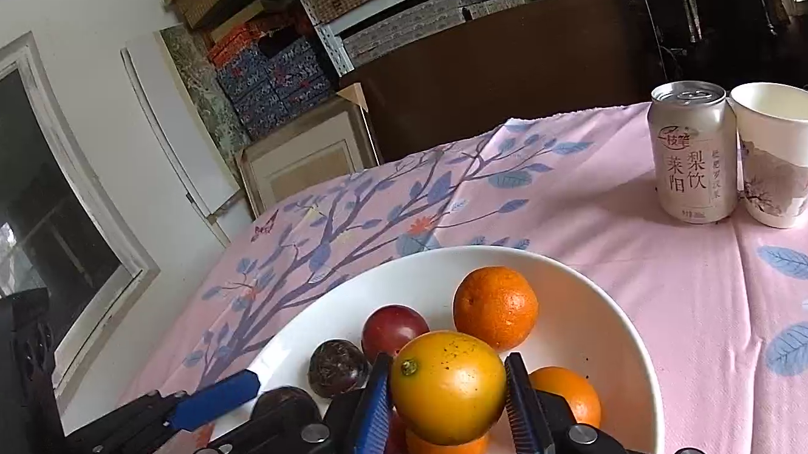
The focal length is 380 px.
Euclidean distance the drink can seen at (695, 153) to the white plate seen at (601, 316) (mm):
125
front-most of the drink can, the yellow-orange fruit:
yellow-orange fruit
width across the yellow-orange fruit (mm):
34
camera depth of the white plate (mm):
170
